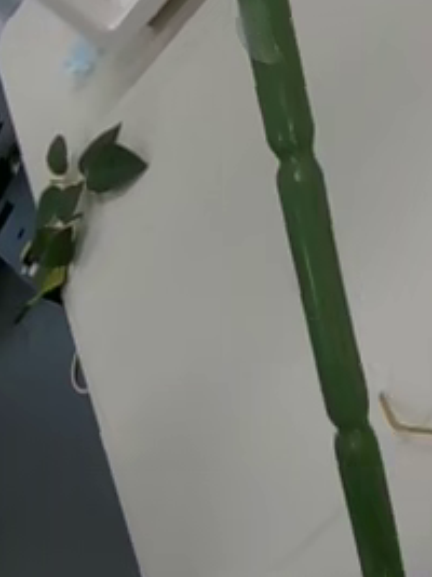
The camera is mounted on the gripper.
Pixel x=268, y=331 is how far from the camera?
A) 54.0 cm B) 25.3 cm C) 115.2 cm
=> A
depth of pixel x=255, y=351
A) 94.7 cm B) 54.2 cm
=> B
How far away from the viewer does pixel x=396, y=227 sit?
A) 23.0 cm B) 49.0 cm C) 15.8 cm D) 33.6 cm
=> B
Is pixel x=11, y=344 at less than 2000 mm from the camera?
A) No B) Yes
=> A
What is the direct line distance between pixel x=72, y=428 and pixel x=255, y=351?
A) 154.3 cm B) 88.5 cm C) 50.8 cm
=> A
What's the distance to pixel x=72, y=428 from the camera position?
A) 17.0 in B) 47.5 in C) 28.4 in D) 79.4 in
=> D
